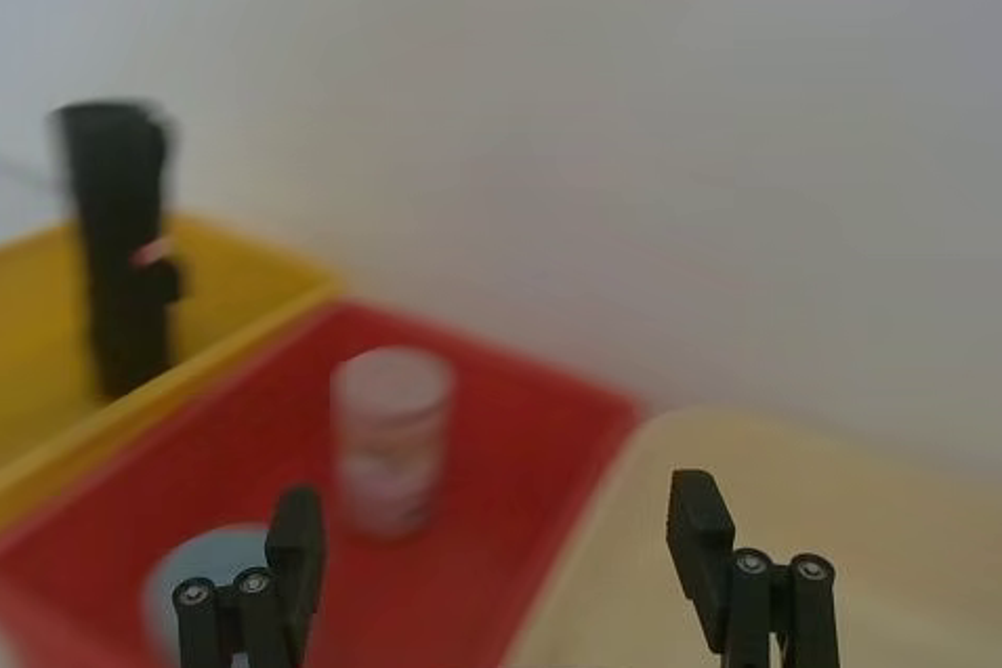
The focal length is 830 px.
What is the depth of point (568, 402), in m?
0.41
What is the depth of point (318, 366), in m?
0.44
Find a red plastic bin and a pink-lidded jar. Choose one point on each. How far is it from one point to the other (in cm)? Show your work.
Red plastic bin: pixel (425, 606), depth ≈ 36.5 cm
Pink-lidded jar: pixel (395, 389), depth ≈ 36.3 cm
Gap across the image ≈ 9.7 cm
Depth gap = 36.5 - 36.3 = 0.2 cm
Distance = √(gap across the image² + depth gap²) = √(9.7² + 0.2²) = 9.7 cm
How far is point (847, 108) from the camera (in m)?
0.37
